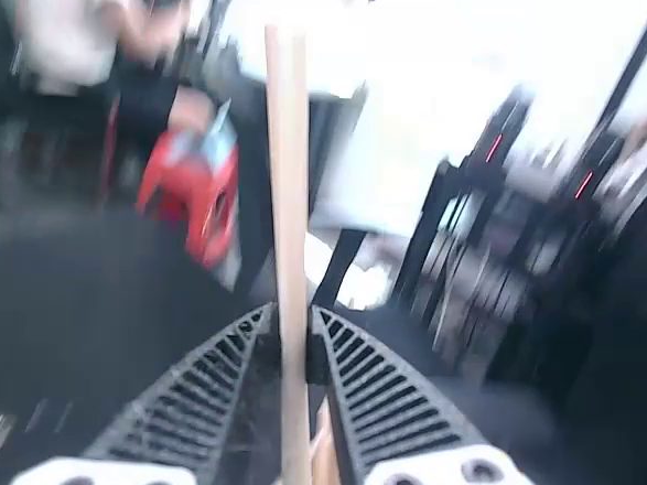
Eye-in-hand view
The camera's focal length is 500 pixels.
Question: What's the camera's distance to the surface at [608, 65] (cm)?
Answer: 145.2 centimetres

Question: Less than 20 centimetres from the camera: is that where the surface at [205, 402] is? Reply YES or NO.
Answer: YES

Question: How do the surface at [450, 437] and the surface at [608, 6] compare, which is closer to the camera?
Answer: the surface at [450, 437]

Question: what depth is the surface at [218, 399] at
Report lengths in cm.
Answer: 9.3 centimetres

Question: If I'm looking through this camera, how far away is the surface at [202, 413] (cm)?
Answer: 9.0 centimetres

Question: the depth at the surface at [375, 400] (cm)?
Answer: 9.4 centimetres

